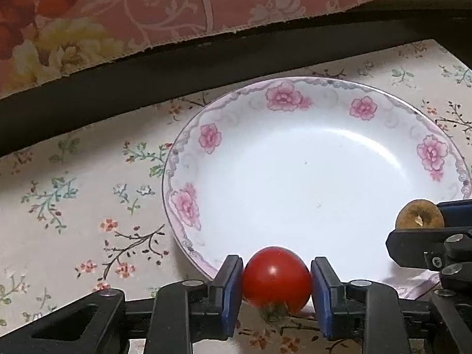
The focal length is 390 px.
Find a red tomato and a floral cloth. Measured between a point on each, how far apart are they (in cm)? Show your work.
Red tomato: pixel (276, 276), depth ≈ 13.2 cm
Floral cloth: pixel (64, 218), depth ≈ 22.0 cm
Difference in the image plane ≈ 13.8 cm
Depth difference = 22.0 − 13.2 = 8.8 cm
Total distance = √(difference in the image plane² + depth difference²) = √(13.8² + 8.8²) = 16.4 cm
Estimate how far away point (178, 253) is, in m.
0.210
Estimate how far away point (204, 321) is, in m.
0.099
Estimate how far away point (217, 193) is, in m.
0.227
